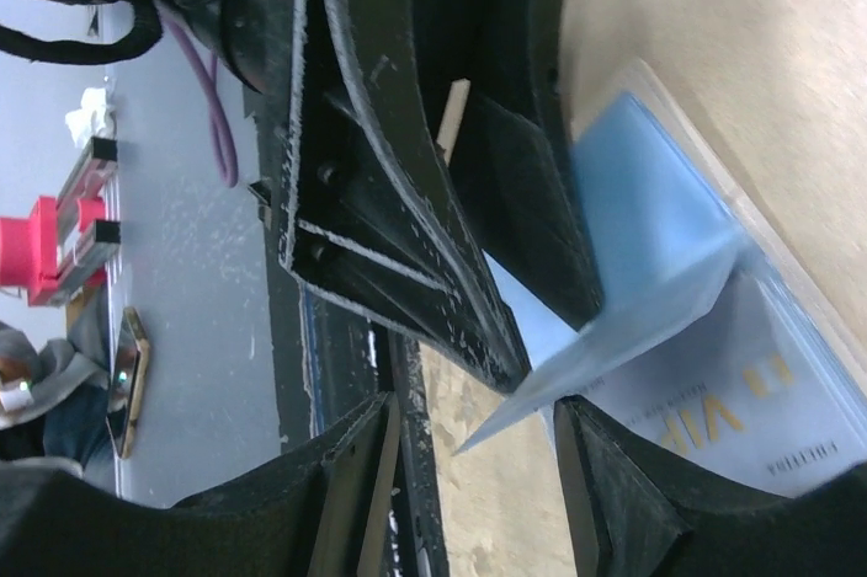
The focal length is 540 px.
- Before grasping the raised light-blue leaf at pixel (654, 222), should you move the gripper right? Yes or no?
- Yes.
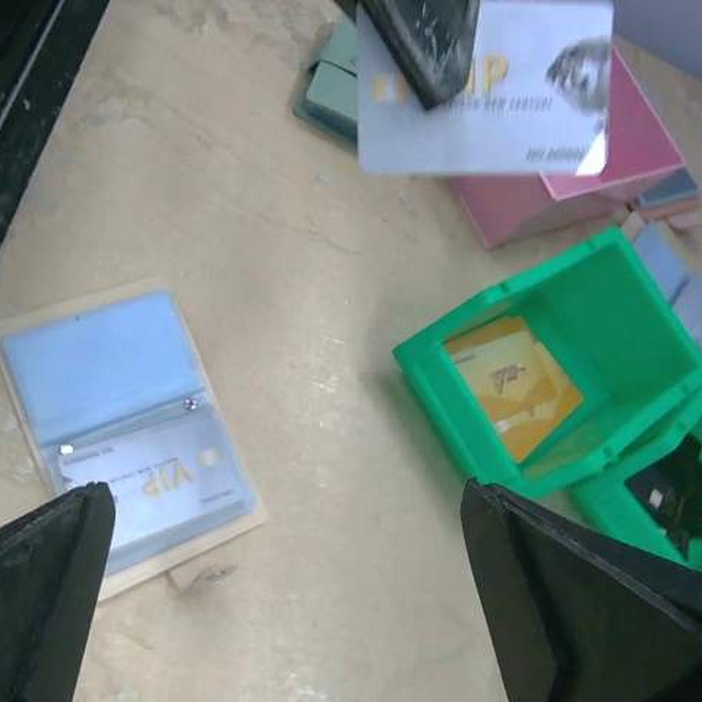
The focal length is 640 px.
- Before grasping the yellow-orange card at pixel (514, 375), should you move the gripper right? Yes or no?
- Yes.
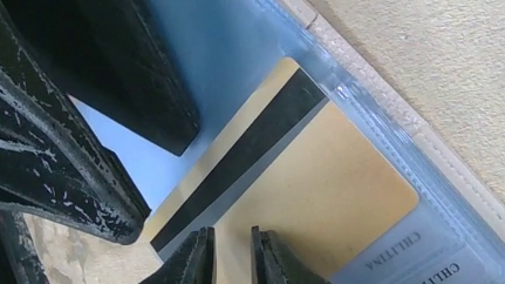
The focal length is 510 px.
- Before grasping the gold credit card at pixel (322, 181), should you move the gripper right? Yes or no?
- Yes.
